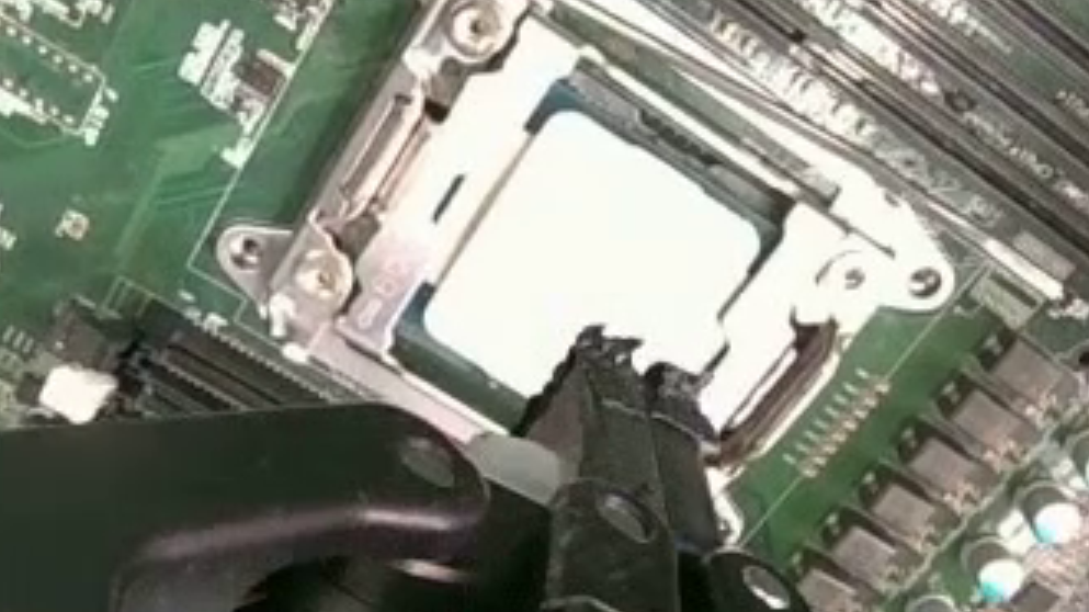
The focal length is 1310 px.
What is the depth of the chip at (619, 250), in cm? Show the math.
Actual size ≈ 4.3 cm
Edge pixels: (521, 392), (677, 168)
Size in the image = √((677 − 521)² + (392 − 168)²) = 273 px
Depth = focal length × actual size / size in the image = 1310 × 4.3 / 273 = 20.6 cm
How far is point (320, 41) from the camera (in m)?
0.193
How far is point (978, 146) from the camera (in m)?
0.195
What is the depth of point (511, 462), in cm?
13.3
